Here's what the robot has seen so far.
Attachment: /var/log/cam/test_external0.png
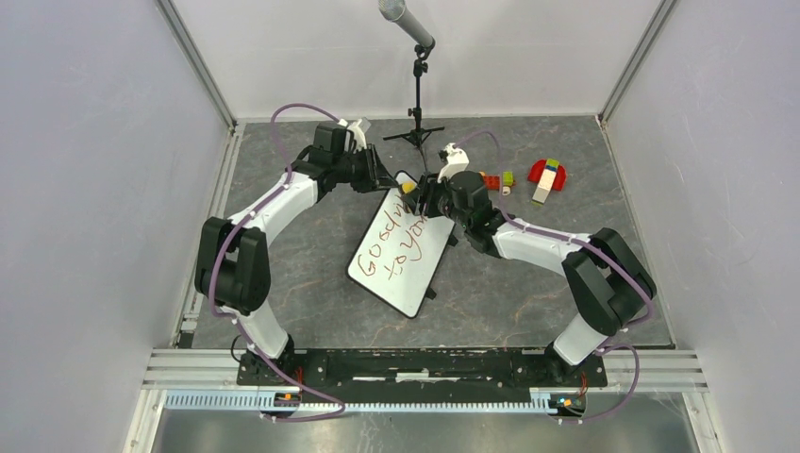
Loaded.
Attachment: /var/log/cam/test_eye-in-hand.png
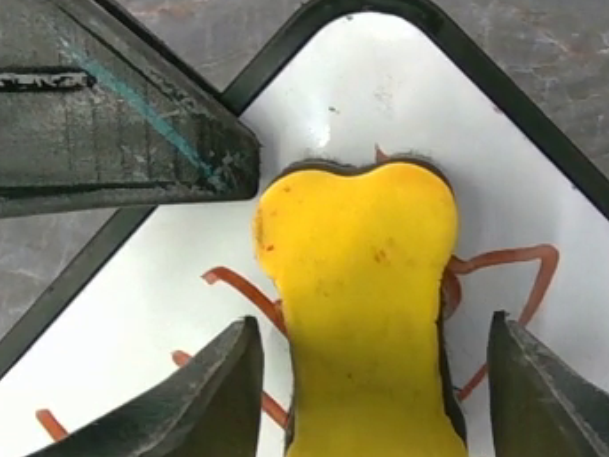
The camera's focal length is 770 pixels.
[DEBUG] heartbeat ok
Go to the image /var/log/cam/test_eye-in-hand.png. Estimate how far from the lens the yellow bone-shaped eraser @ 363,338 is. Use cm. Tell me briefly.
14.2 centimetres, roughly.
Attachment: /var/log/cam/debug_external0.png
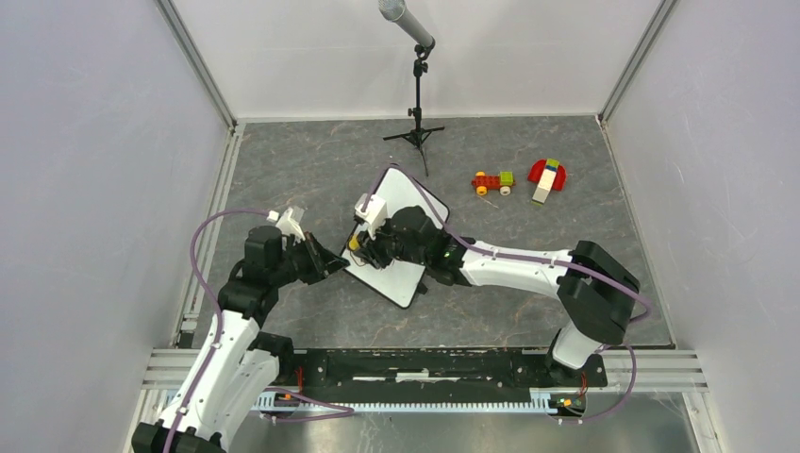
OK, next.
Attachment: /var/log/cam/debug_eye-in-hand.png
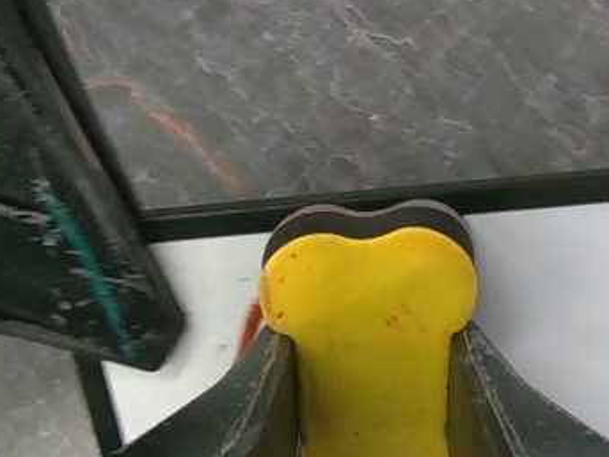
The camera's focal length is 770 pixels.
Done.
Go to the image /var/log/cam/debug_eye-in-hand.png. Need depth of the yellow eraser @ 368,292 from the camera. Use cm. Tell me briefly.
13.0 centimetres from the camera.
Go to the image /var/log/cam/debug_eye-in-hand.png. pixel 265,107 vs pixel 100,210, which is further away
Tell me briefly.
Pixel 265,107 is the farther one.
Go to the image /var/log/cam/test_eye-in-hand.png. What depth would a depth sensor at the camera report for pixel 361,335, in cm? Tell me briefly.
It's 14.2 centimetres away.
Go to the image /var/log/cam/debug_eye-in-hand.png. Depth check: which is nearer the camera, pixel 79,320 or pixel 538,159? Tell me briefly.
Pixel 79,320 is closer to the camera.
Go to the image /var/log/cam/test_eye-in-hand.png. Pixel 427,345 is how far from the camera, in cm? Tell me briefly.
It's about 14.2 centimetres away.
